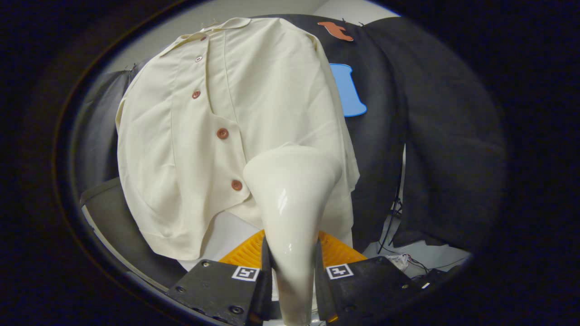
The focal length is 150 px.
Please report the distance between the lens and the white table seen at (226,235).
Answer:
176mm
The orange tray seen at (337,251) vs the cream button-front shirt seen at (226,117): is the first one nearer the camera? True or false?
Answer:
True
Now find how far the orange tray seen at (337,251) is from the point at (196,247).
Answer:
209mm
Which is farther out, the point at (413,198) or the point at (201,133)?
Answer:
The point at (413,198)
